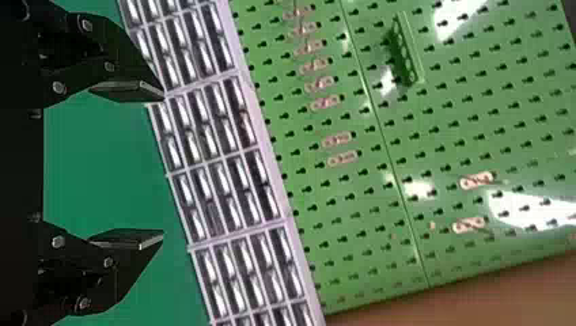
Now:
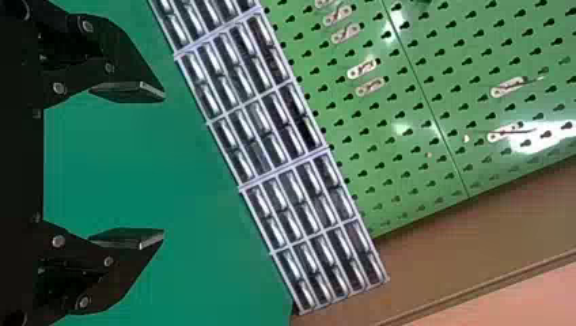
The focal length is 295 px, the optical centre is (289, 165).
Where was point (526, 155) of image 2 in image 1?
[489, 251]
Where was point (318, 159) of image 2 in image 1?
[274, 231]
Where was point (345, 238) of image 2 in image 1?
[291, 318]
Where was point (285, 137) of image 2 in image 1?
[244, 203]
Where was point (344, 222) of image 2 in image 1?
[291, 301]
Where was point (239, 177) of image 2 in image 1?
[191, 236]
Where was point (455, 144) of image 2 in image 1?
[421, 229]
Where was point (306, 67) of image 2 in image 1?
[281, 129]
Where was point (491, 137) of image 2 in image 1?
[456, 228]
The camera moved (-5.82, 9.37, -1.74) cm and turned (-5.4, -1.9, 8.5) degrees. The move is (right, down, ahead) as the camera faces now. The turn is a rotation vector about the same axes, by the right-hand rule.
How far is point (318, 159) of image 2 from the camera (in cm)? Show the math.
Match in image 1: (274, 231)
Lens distortion: small
With the camera's turn undone = (274, 231) rotated by (5.4, 1.9, -8.5) degrees = (292, 203)
Parallax in y = 203 - 159 = 44 px
Pixels from centre = 203 - 165 = 38 px
Depth = (focal length × move down - pixels from centre × move ahead) / parallax = (295 × 9.37 - 38 × (-1.74)) / 44 = (2764.15 - (-66.12)) / 44 = 2830.27 / 44 = 64.3 cm
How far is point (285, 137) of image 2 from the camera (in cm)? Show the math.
Match in image 1: (244, 203)
Lens distortion: small
With the camera's turn undone = (244, 203) rotated by (5.4, 1.9, -8.5) degrees = (258, 180)
Parallax in y = 180 - 137 = 43 px
Pixels from centre = 180 - 165 = 15 px
Depth = (focal length × move down - pixels from centre × move ahead) / parallax = (295 × 9.37 - 15 × (-1.74)) / 43 = (2764.15 - (-26.1)) / 43 = 2790.25 / 43 = 64.9 cm
